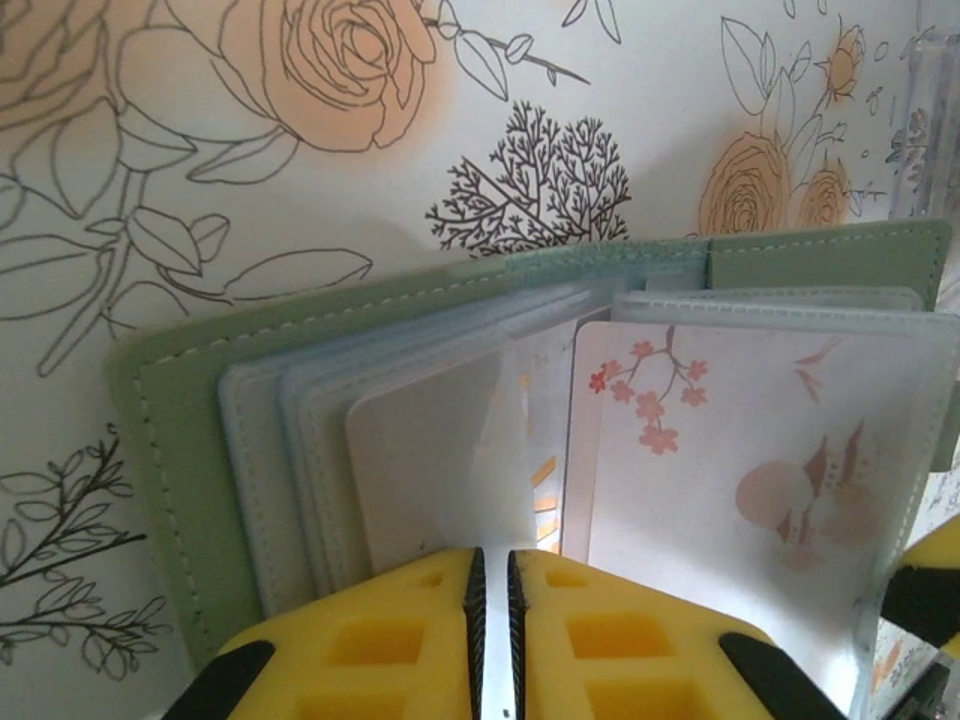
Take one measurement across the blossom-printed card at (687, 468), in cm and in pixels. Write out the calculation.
Physical span ≈ 5.3 cm
Edges: (570, 437), (900, 526)
Span in the image = sqrt((900 - 570)^2 + (526 - 437)^2) = 342 px
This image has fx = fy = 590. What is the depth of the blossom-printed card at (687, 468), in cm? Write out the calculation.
Distance = focal length * physical span / span in the image = 590 * 5.3 / 342 = 9.1 cm
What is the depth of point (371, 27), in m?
0.08
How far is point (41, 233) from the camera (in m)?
0.06
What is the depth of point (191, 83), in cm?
6.5
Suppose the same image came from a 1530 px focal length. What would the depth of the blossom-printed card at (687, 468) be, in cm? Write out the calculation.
Distance = focal length * physical span / span in the image = 1530 * 5.3 / 342 = 23.7 cm
